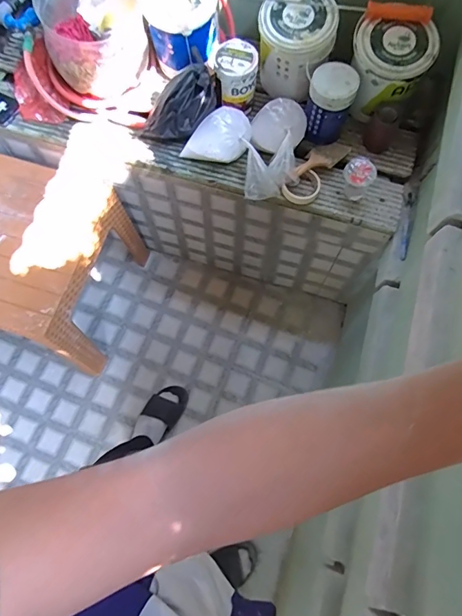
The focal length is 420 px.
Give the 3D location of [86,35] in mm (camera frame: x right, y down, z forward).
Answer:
(-337, -636, 985)

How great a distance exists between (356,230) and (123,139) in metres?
0.662

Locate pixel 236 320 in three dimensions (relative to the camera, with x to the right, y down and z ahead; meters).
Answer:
(0.021, 0.046, 1.525)

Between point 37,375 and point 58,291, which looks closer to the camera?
point 58,291

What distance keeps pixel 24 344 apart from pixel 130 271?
0.452 m

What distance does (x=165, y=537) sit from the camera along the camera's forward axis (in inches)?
9.69

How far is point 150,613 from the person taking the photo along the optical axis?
347mm

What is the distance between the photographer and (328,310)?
1.530 metres

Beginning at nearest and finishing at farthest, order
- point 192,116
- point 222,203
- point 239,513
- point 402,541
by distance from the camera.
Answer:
1. point 239,513
2. point 402,541
3. point 192,116
4. point 222,203

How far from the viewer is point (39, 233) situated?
1.119 metres

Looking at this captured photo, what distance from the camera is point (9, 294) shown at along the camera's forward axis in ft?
3.512

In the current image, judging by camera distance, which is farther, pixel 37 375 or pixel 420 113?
pixel 37 375

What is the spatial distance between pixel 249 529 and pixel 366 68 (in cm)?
100.4

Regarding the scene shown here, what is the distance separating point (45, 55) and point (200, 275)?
0.802 m

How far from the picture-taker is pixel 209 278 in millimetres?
1560

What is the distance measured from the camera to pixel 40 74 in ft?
3.583

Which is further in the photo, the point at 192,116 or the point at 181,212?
the point at 181,212

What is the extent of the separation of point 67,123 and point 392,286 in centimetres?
93.0

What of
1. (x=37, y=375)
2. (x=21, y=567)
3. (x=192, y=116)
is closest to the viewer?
(x=21, y=567)

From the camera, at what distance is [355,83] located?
948 millimetres

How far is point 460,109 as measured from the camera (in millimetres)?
823

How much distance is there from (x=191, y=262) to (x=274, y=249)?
41.1 centimetres

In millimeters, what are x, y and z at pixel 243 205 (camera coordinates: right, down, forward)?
(34, -275, 1133)
